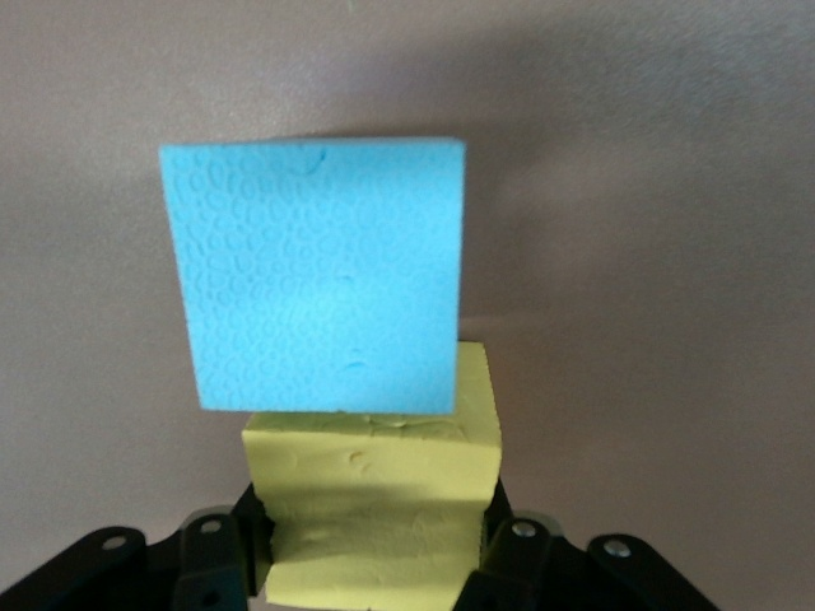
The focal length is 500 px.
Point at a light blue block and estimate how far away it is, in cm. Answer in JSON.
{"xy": [320, 274], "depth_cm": 10.3}
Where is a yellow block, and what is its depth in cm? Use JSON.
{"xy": [372, 503], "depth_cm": 12.6}
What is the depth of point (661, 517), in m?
0.197
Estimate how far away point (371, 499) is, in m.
0.126
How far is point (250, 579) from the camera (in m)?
0.119
